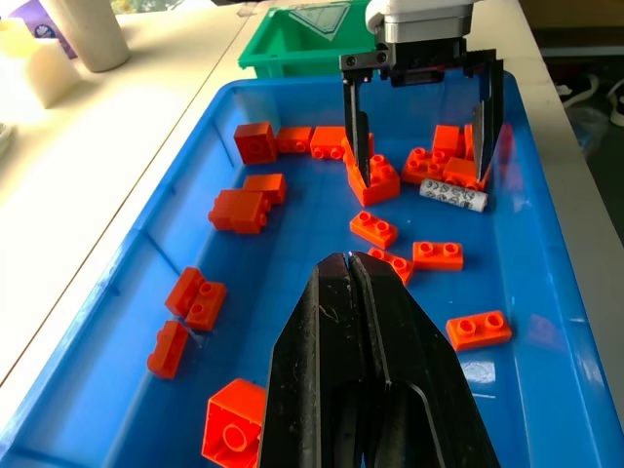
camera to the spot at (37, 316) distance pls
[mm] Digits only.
266
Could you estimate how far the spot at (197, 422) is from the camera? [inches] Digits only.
8.0
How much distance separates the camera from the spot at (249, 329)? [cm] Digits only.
23.3
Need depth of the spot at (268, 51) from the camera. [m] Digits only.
0.370
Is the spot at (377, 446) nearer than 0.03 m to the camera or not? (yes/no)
no
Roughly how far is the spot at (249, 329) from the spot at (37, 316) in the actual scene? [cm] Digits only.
15.6
